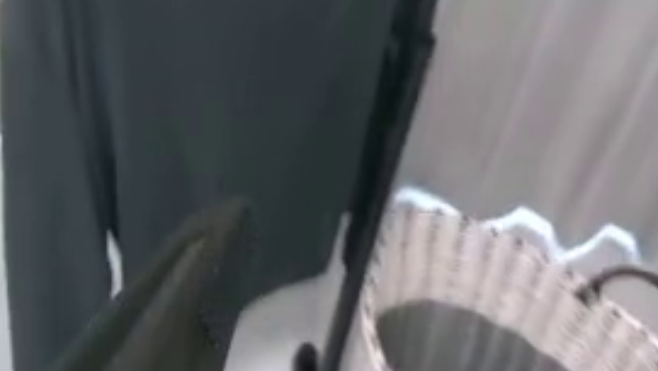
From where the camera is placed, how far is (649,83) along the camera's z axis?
1392 millimetres

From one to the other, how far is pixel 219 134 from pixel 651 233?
1286mm

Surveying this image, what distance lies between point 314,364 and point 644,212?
32.63 inches

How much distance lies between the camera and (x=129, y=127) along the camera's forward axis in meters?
0.613

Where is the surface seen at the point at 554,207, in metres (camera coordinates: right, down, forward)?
(0.479, 0.044, 1.618)

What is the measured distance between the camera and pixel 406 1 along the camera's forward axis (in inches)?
30.11

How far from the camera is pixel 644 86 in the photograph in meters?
1.397

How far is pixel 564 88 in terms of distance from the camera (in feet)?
4.602

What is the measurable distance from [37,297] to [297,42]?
0.300 metres

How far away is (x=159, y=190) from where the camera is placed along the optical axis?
0.680m

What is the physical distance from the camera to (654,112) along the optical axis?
144.2cm

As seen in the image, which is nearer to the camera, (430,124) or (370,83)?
(370,83)

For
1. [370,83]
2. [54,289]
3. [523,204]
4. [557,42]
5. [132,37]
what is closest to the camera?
[132,37]

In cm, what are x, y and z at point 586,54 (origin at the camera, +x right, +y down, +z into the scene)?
(45.6, -23.6, 135.3)

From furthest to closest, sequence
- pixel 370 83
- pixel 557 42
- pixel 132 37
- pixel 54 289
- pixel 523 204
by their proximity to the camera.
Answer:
1. pixel 523 204
2. pixel 557 42
3. pixel 370 83
4. pixel 54 289
5. pixel 132 37

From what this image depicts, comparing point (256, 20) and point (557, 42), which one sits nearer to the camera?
point (256, 20)

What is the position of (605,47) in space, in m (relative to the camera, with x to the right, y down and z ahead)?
(0.490, -0.249, 1.345)

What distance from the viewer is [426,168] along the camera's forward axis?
152.2 centimetres

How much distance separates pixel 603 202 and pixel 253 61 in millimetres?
1149

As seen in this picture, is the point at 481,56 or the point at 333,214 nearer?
the point at 333,214

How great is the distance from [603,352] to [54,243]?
655 millimetres

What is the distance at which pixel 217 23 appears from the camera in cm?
60.9

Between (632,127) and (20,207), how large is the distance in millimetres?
1168
